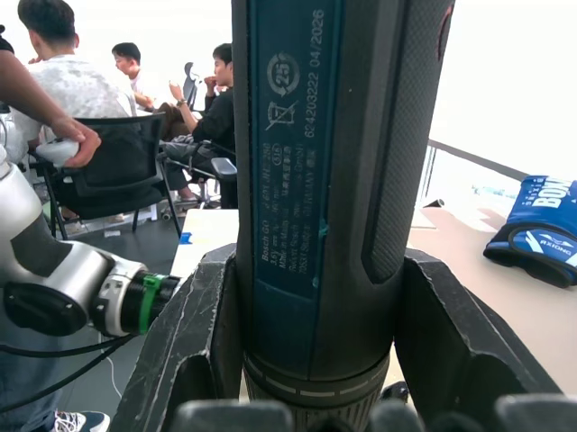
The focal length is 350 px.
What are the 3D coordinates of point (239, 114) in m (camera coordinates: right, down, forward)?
(-0.009, -0.018, 0.063)

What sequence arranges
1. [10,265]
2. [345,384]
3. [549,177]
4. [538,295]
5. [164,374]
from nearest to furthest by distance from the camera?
[164,374], [345,384], [10,265], [538,295], [549,177]

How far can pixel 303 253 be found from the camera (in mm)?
64

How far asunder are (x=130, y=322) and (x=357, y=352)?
276 mm

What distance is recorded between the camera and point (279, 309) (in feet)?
0.232

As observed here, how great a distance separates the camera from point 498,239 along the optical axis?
0.585 meters

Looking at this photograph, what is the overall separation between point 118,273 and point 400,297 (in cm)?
28.8

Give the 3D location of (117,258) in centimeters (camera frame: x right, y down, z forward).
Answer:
(-16.0, 4.2, 32.6)

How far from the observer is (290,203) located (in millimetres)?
62

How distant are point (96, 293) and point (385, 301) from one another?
296 mm

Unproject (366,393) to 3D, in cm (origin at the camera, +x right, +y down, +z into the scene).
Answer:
(1.7, 4.1, 8.0)

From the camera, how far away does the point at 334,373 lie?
7.4cm

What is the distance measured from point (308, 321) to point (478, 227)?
0.733 m

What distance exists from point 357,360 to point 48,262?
0.304 m

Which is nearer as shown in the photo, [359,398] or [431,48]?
[431,48]

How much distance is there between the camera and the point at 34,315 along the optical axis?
27.7cm

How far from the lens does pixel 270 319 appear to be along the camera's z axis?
0.238ft

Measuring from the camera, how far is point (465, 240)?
2.106 feet

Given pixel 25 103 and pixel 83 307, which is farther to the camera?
pixel 25 103

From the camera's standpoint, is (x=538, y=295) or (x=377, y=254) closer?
(x=377, y=254)

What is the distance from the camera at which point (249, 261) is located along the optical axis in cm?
7.1

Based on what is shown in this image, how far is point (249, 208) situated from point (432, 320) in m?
0.040

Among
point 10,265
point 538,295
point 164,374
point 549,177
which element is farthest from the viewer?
point 549,177
